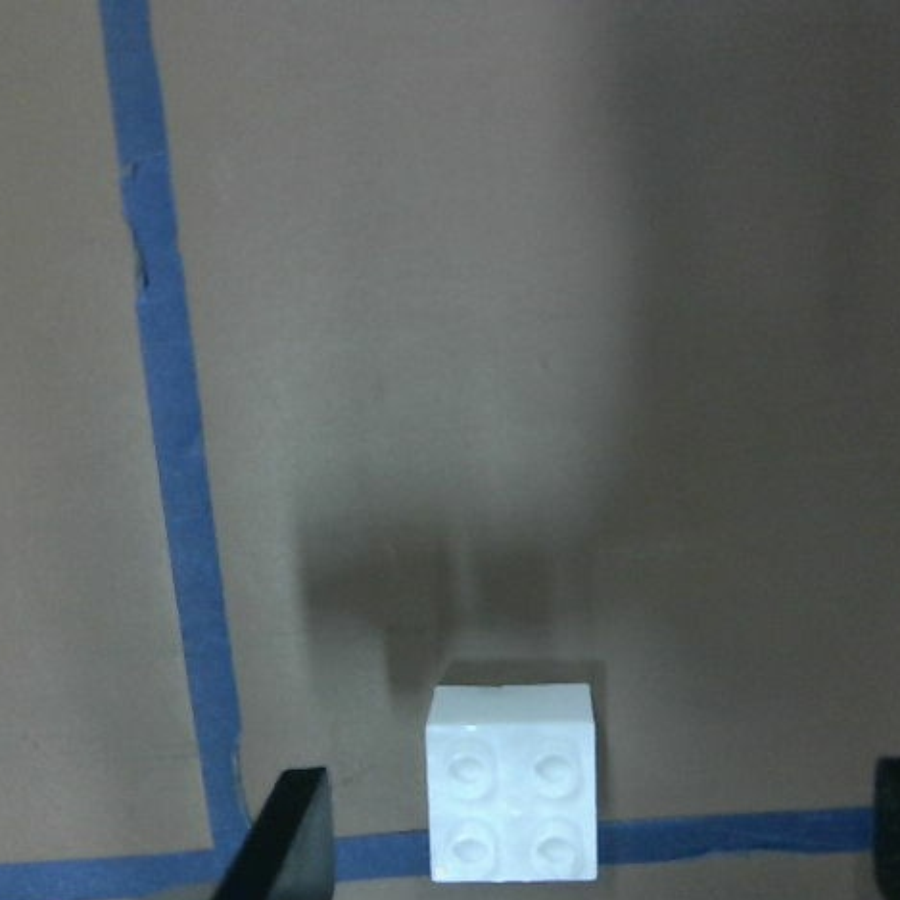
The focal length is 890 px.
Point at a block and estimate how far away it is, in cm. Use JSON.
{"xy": [511, 749], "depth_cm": 16.9}
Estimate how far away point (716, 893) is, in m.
0.194
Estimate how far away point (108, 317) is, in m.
0.180
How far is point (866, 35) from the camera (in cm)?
17.0
